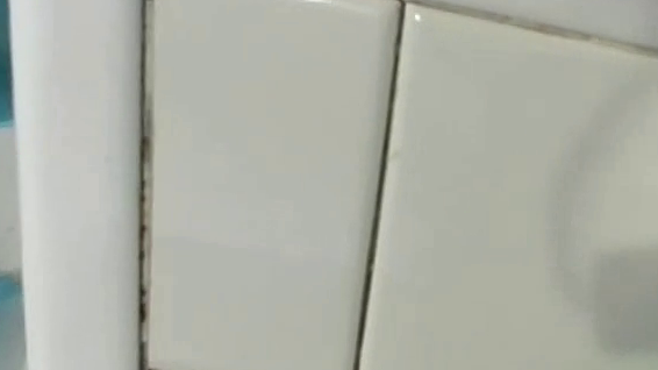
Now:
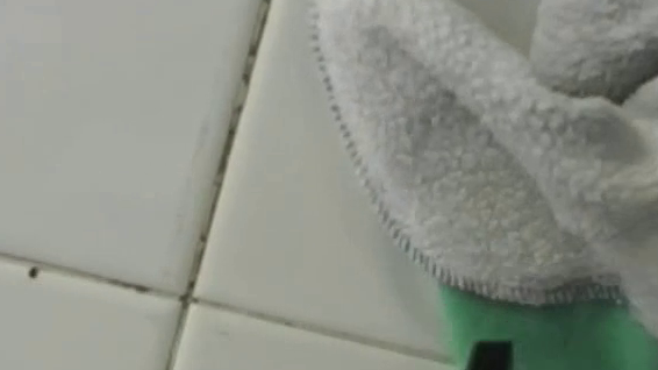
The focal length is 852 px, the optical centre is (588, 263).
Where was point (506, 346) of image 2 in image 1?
on the gripper
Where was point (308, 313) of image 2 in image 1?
out of view
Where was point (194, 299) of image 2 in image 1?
out of view
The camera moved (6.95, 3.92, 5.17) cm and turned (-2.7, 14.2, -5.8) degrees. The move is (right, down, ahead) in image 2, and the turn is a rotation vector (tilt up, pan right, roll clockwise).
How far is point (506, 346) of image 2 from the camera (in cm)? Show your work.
Same point in image 1: it moves with the camera, so can't triangulate
Depth ≈ 15.2 cm
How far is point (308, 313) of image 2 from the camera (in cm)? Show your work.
Same point in image 1: out of view, so can't triangulate
Depth ≈ 21.2 cm
